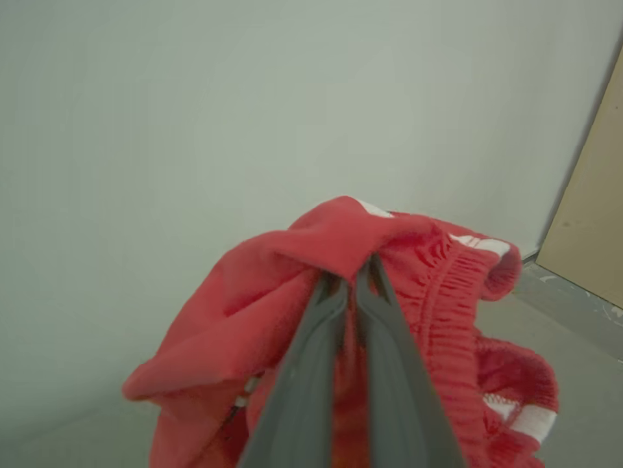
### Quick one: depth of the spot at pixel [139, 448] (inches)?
12.3 in from the camera.

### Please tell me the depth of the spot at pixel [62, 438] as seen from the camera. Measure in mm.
Estimated at 324 mm.

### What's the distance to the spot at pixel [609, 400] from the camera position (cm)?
Looks like 36.3 cm.

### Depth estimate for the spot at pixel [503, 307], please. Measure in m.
Roughly 0.534 m.

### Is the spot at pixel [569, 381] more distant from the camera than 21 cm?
Yes

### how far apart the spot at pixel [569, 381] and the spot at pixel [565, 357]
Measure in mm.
Estimated: 47 mm.

